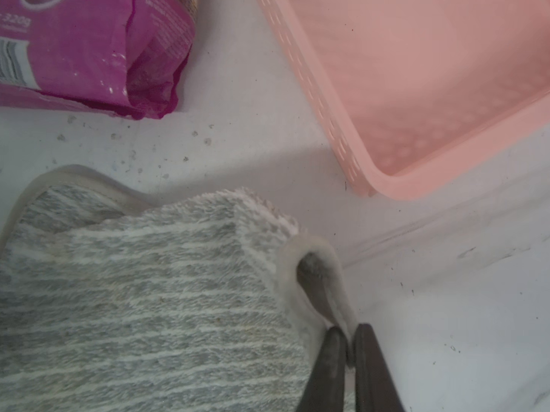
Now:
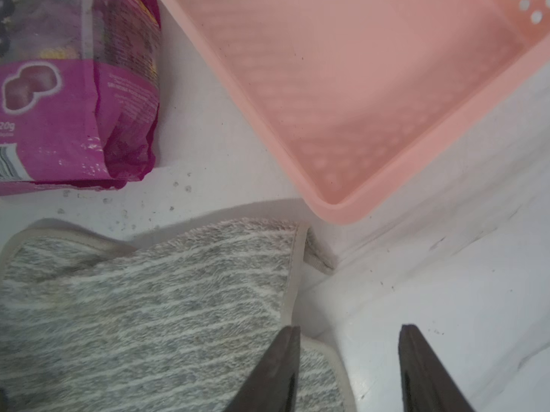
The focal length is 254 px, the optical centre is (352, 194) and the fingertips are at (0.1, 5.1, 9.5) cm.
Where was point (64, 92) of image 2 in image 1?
out of view
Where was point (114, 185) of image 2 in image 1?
[131, 114]
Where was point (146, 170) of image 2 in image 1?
[166, 110]
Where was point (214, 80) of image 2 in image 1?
[255, 32]
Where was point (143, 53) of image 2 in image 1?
out of view
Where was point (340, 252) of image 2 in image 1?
[362, 241]
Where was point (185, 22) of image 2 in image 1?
out of view
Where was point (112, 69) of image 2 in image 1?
out of view
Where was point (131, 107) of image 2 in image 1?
[165, 35]
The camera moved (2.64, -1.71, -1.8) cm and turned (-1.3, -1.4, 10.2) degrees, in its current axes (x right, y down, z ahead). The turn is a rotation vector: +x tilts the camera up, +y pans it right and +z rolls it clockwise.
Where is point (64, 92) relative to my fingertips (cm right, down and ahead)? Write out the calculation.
Match in image 1: out of view, so can't triangulate
Depth by eye ≈ 15.3 cm
Right of the camera ≈ -17.4 cm
Down from the camera ≈ -5.8 cm
Offset = (right, down, depth) − fingertips = (-17.4, -5.8, 15.3) − (0.1, 5.1, 9.5) = (-17.5, -10.9, 5.8) cm
Would the fingertips close on that exact spot? no
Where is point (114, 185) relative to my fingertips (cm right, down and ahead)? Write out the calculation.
Match in image 1: (131, 114)
Lens distortion: small, but non-square pixels can throw off triangulation
Depth by eye ≈ 16.1 cm
Right of the camera = (x − centre x) × depth / focal length = (114 − 352) × 16.1 / 254 = -15.1 cm
Down from the camera = (y − centre y) × depth / focal length = (185 − 194) × 16.1 / 254 = -0.6 cm
Offset = (right, down, depth) − fingertips = (-15.1, -0.6, 16.1) − (0.1, 5.1, 9.5) = (-15.2, -5.7, 6.6) cm
Would the fingertips close on that exact spot? no
